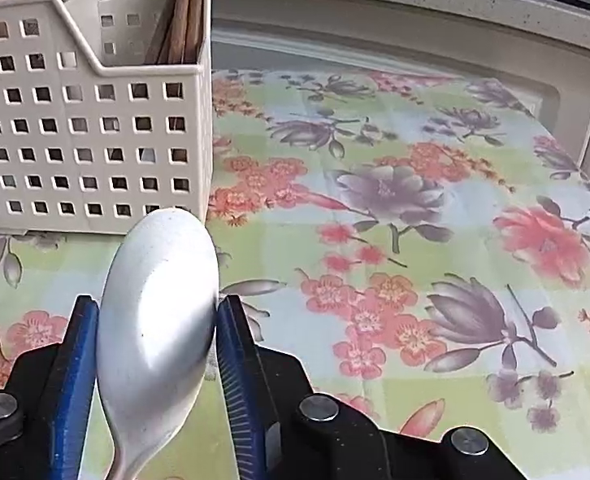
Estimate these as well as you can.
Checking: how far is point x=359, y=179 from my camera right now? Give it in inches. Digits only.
14.1

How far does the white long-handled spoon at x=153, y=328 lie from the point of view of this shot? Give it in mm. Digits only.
113

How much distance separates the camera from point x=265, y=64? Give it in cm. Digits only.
76.4

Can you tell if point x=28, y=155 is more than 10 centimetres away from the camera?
Yep.

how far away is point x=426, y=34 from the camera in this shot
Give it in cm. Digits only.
63.6

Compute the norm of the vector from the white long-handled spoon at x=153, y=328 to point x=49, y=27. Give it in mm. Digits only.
165

